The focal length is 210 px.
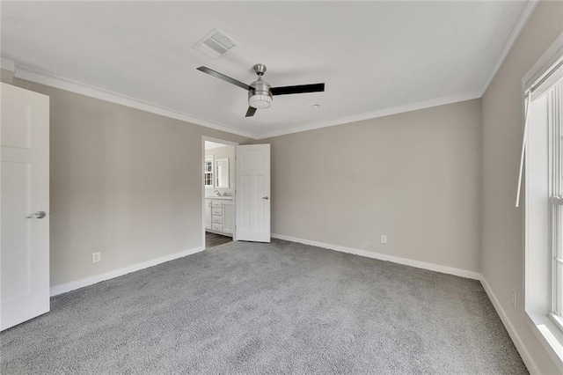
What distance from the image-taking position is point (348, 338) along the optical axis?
1642 millimetres

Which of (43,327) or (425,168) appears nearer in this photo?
(43,327)

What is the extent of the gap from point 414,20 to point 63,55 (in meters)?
2.99

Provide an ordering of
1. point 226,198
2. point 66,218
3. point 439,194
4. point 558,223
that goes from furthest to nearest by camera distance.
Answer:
point 226,198
point 439,194
point 66,218
point 558,223

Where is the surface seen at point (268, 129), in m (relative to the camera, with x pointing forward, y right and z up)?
(4.49, -0.27, 1.22)

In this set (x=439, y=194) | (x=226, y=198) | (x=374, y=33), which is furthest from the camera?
(x=226, y=198)

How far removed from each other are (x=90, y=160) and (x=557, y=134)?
4191 mm

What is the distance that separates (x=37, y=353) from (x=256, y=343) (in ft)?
5.05

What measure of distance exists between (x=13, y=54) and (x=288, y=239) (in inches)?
169

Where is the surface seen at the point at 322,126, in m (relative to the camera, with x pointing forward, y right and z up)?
(3.99, 0.77, 1.15)

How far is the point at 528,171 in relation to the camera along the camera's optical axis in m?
1.39

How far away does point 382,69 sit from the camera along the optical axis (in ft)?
7.11

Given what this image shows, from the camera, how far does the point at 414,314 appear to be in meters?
1.94

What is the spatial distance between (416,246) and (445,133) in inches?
64.0

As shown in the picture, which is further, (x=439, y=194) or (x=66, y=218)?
(x=439, y=194)

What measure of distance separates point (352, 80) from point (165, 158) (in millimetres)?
2877

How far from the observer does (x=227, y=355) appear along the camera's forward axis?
148cm

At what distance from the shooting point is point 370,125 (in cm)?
346

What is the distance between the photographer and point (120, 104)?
2.84m

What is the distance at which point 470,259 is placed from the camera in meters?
2.71

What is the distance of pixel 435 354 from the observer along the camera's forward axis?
149 cm

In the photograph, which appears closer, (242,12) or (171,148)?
(242,12)

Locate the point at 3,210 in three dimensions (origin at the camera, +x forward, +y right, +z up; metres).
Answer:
(1.75, -2.28, -0.19)
